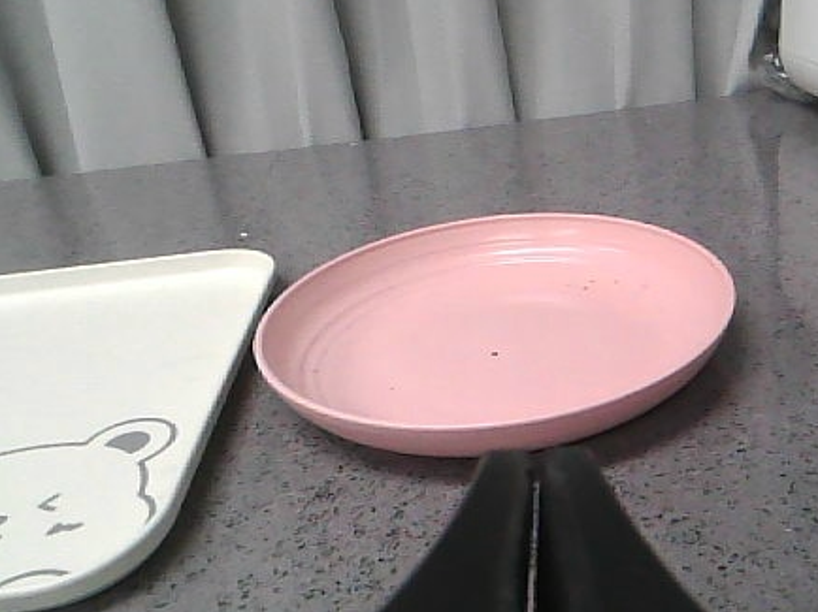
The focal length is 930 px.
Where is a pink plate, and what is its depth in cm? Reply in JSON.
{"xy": [521, 332], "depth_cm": 41.0}
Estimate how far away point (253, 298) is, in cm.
46.7
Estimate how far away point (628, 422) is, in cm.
34.6
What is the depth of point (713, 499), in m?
0.303
